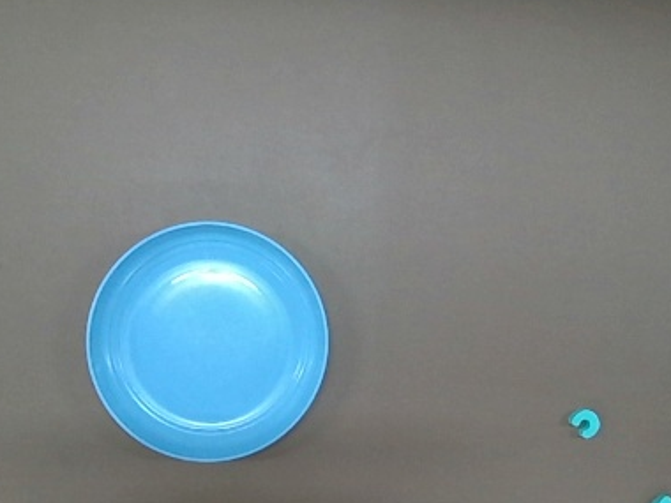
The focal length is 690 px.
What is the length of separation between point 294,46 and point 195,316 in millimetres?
245

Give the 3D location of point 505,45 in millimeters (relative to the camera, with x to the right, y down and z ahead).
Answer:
(147, -178, 614)

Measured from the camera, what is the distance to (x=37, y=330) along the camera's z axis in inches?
21.97

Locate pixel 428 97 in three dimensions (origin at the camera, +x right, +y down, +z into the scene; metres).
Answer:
(0.079, -0.132, 0.604)

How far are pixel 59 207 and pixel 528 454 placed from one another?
1.499 ft

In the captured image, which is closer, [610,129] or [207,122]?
[207,122]

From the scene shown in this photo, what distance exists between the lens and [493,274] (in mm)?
603

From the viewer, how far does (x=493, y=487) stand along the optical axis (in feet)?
1.950

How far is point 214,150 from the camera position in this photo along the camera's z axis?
582mm

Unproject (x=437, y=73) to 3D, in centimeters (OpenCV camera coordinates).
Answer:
(8.7, -15.3, 60.6)

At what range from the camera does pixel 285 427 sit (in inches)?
21.93

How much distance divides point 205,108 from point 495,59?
254 mm

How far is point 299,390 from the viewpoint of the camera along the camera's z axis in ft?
1.859

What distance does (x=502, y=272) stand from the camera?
604mm

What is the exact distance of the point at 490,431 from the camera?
0.596 meters

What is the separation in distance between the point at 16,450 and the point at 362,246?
341 mm

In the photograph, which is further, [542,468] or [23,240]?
[542,468]

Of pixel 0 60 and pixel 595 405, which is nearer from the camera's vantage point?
pixel 0 60

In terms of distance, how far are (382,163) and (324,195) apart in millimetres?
57

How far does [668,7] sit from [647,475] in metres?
0.414

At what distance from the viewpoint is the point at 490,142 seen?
60.9 centimetres
